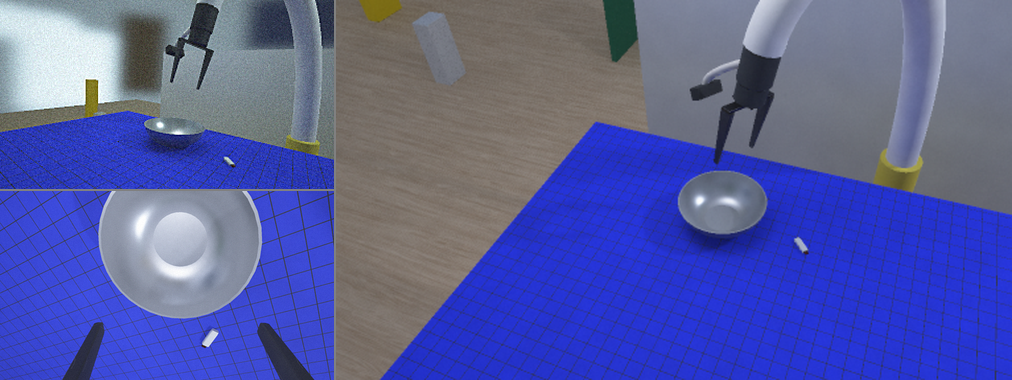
<question>Give the depth of the plug seen at (209,338) relative to the camera. (in inches) Use a full sentence.</question>
<answer>The plug seen at (209,338) lies at roughly 12.6 inches from the camera.</answer>
<question>6 inches — is point (292,256) closer than that to the camera? (yes/no)</question>
<answer>No.</answer>
<question>how far is the bowl seen at (180,248) from the plug seen at (209,338) in real life
(in inches) Use a full sentence.</question>
<answer>distance from the plug seen at (209,338) to the bowl seen at (180,248) is roughly 6.2 inches</answer>
<question>Note to self: check how much farther point (22,288) is from the camera than point (98,194). (in inches) Use a full sentence.</question>
<answer>Compared with point (98,194), point (22,288) is farther from the lens by 3.7 inches.</answer>
<question>Please determine whether the bowl seen at (180,248) is closer to the camera than point (244,328). (yes/no)</question>
<answer>Yes.</answer>
<question>Which has the larger depth value, point (281,203) or point (263,317)? Use a full sentence.</question>
<answer>Between point (263,317) and point (281,203), the one that lies farther from the camera is point (263,317).</answer>
<question>Point (204,242): more than 5 inches from the lens or not? (yes/no)</question>
<answer>Yes.</answer>
